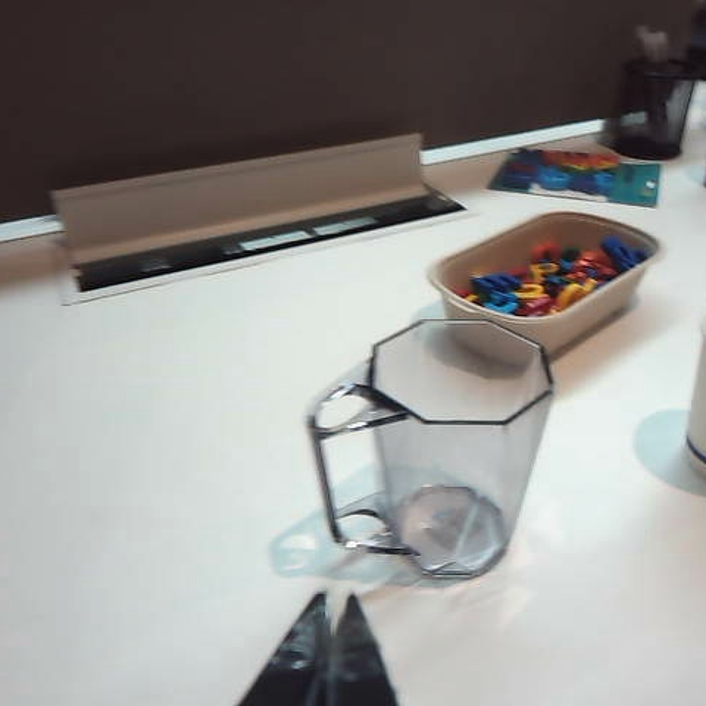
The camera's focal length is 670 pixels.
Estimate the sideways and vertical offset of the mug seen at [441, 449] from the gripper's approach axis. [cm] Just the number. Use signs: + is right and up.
[2.5, -8.2]
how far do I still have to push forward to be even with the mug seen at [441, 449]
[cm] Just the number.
14.9
